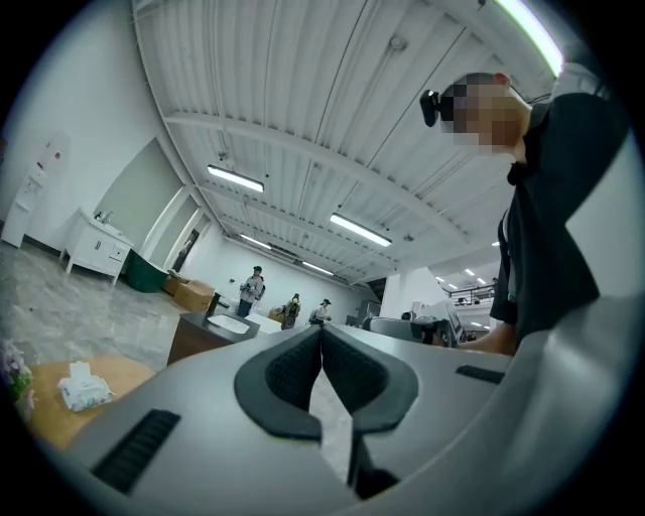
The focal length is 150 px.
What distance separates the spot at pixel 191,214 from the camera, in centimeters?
354.5 centimeters.
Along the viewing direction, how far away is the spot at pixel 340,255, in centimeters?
Depth: 460.3 centimeters.
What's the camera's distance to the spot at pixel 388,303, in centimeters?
Depth: 374.5 centimeters.
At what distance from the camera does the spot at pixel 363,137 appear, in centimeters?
Around 141.7 centimeters.
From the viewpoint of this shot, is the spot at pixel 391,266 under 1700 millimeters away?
no
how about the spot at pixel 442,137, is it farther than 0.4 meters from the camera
yes
